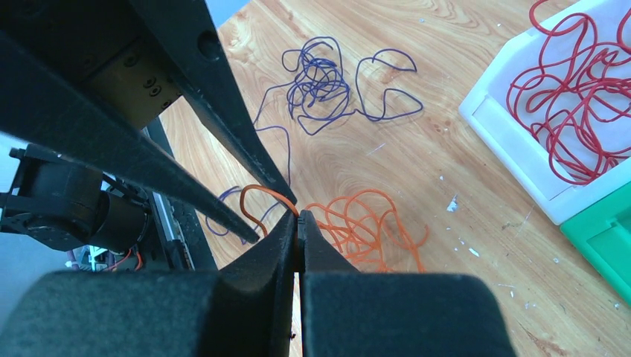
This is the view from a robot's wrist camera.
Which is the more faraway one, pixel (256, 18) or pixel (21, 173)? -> Between pixel (256, 18) and pixel (21, 173), the greater distance from the camera belongs to pixel (256, 18).
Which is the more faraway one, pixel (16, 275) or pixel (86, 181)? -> Between pixel (16, 275) and pixel (86, 181), the greater distance from the camera belongs to pixel (16, 275).
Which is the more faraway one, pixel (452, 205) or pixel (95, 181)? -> Between pixel (452, 205) and pixel (95, 181), the greater distance from the camera belongs to pixel (95, 181).
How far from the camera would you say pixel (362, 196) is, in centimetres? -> Measured from the camera, pixel (362, 196) is 31.5 centimetres away.
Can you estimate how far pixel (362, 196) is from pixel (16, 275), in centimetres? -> The distance of pixel (16, 275) from pixel (362, 196) is about 50.3 centimetres.
